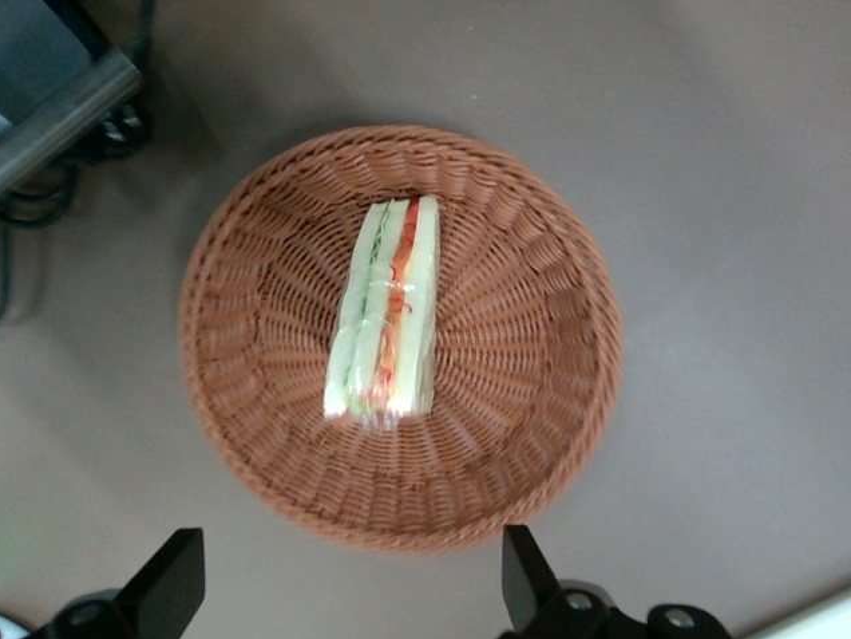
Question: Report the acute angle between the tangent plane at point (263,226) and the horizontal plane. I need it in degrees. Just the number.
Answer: 50

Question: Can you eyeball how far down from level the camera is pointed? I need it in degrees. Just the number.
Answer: 77

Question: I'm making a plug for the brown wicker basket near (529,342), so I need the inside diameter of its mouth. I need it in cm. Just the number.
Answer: 26.9

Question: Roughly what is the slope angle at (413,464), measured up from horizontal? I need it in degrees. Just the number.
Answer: 12

